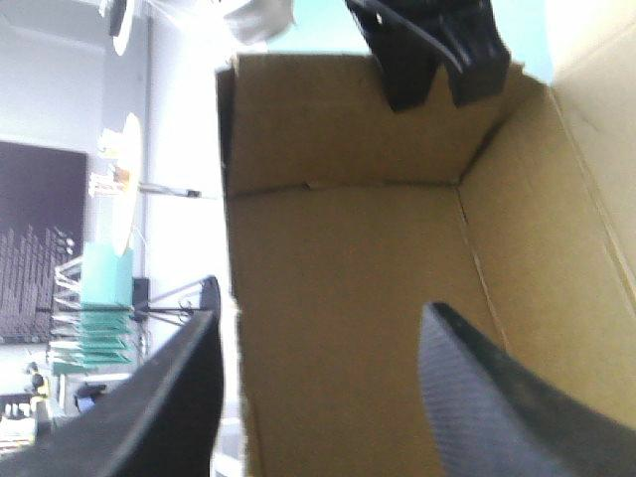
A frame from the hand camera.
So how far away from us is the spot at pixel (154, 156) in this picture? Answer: The camera is 169.4in from the spot at pixel (154, 156).
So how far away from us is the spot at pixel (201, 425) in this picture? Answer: The camera is 4.0in from the spot at pixel (201, 425).
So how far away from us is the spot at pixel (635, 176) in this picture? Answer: The camera is 9.8in from the spot at pixel (635, 176).
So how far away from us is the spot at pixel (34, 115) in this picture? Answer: The camera is 155.6in from the spot at pixel (34, 115).
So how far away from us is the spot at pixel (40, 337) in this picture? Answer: The camera is 142.6in from the spot at pixel (40, 337).
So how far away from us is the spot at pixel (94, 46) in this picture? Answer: The camera is 167.8in from the spot at pixel (94, 46).
